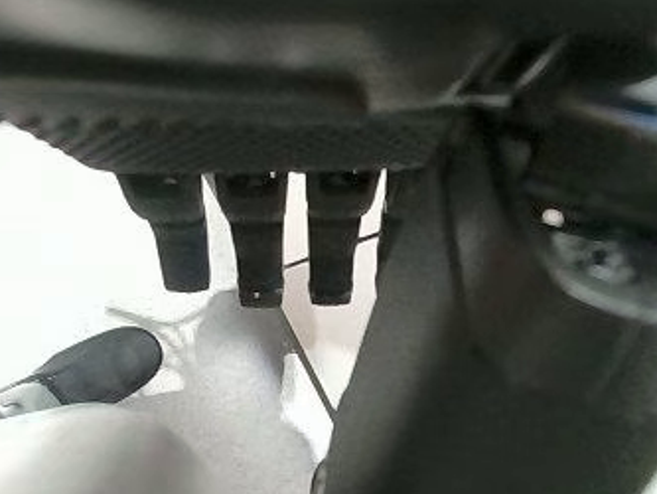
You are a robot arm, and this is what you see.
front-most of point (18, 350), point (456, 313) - point (456, 313)
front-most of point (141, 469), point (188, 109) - point (188, 109)
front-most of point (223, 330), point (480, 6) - point (480, 6)
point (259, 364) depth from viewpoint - 715 millimeters
